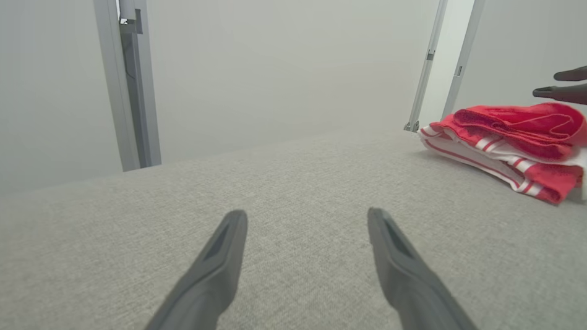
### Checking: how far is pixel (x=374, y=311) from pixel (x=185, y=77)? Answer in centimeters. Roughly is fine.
~55 centimeters

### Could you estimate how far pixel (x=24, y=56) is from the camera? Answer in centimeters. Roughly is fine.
~41 centimeters

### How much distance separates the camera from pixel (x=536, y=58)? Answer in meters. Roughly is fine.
~0.79 meters

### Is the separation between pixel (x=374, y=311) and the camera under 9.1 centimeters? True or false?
false

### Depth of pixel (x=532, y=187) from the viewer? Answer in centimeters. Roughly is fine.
~27 centimeters

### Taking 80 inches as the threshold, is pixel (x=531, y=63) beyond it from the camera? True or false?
false

